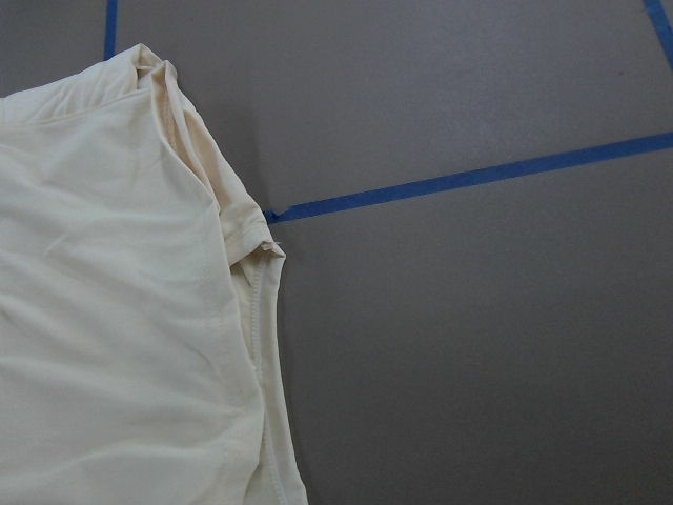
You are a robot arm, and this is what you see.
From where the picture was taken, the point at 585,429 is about 0.251 metres away.
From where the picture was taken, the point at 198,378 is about 0.290 metres away.
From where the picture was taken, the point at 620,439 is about 0.246 metres away.
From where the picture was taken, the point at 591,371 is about 0.258 metres away.
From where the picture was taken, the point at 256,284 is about 0.311 metres away.
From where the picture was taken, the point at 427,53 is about 0.341 metres away.
